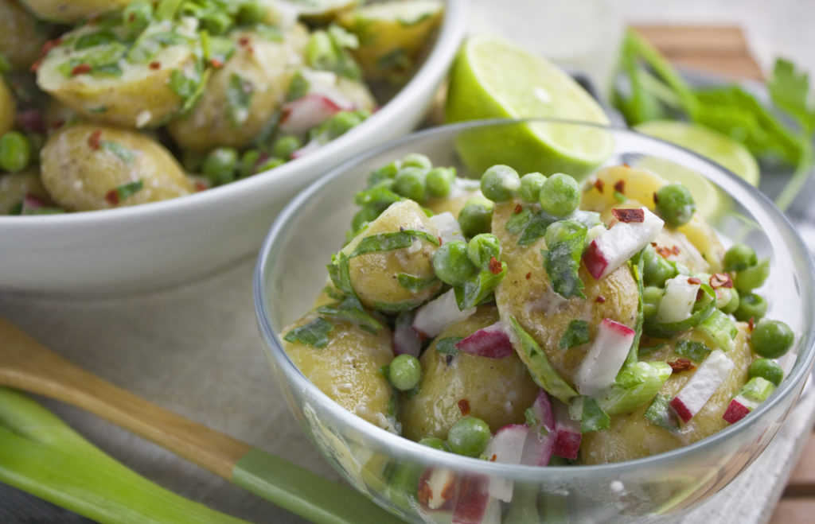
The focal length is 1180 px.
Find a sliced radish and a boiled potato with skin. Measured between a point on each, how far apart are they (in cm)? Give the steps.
Sliced radish: pixel (620, 244), depth ≈ 26.5 cm
Boiled potato with skin: pixel (551, 306), depth ≈ 26.3 cm
Offset across the image ≈ 2.1 cm
Depth offset = 26.5 − 26.3 = 0.2 cm
Straight-line distance = √(offset across the image² + depth offset²) = √(2.1² + 0.2²) = 2.1 cm
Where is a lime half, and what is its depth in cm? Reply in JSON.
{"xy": [523, 97], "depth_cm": 40.2}
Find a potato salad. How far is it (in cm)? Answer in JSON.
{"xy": [539, 316], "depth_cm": 26.3}
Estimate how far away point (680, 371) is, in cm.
27.2
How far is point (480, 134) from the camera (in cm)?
35.2
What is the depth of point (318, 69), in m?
0.387
